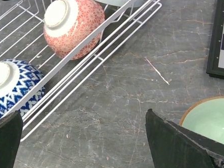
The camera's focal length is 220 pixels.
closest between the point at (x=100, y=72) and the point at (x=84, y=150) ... the point at (x=84, y=150)
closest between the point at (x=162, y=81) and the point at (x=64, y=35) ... the point at (x=64, y=35)
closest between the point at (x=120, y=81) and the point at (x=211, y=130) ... the point at (x=211, y=130)
